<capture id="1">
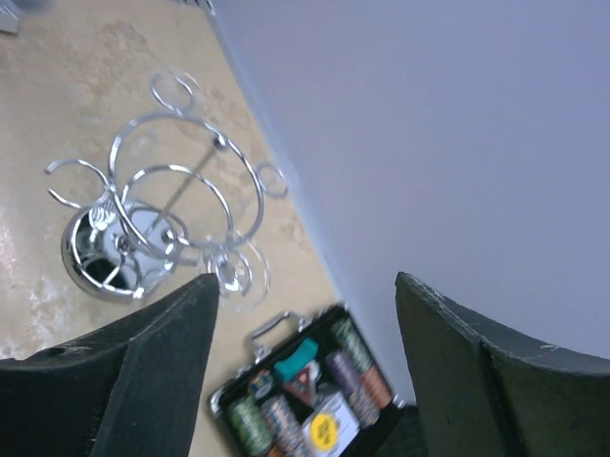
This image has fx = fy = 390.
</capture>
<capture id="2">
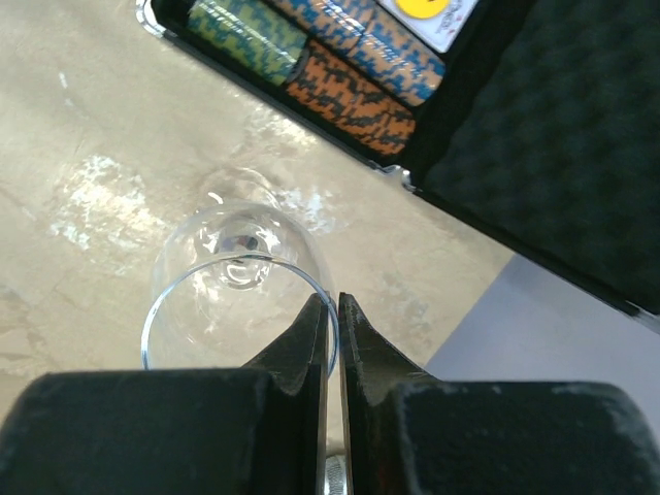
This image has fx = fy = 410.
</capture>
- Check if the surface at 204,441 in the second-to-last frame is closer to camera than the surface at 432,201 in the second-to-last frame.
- Yes
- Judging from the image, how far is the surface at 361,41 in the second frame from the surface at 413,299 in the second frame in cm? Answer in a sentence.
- I'd say 25.2 cm.
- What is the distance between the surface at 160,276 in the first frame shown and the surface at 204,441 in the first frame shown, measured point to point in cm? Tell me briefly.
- Roughly 22.6 cm in a straight line.
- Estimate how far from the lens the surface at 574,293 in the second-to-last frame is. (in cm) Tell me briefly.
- Roughly 49.6 cm.
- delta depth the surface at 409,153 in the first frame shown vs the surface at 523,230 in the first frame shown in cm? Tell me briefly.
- 9.0 cm farther.
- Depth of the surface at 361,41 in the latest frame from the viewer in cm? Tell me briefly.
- Somewhere near 27.2 cm.
